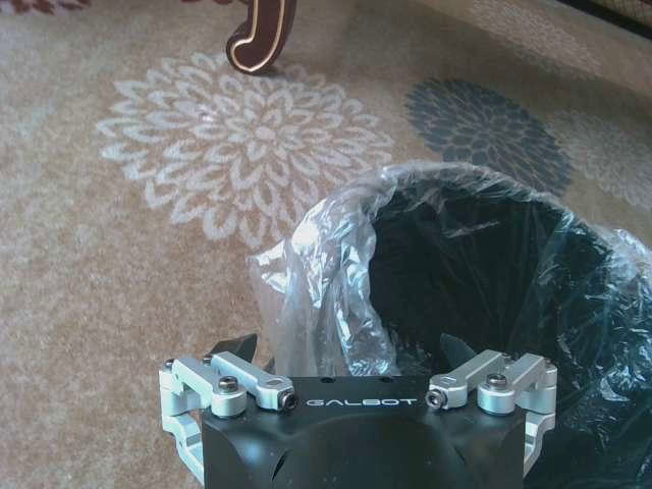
Measured from the camera, the closer of the surface at (x=607, y=171) and the surface at (x=432, y=22) is the surface at (x=607, y=171).
The depth of the surface at (x=545, y=133) is 35 in.
The surface at (x=85, y=43) has a depth from the camera of 25 in.
The distance from the camera to the surface at (x=80, y=245) is 17 in.
Between the surface at (x=607, y=171) and the surface at (x=432, y=22), the distance is 23 in.
Of the surface at (x=95, y=260) and the surface at (x=491, y=56), the one nearer the lens is the surface at (x=95, y=260).
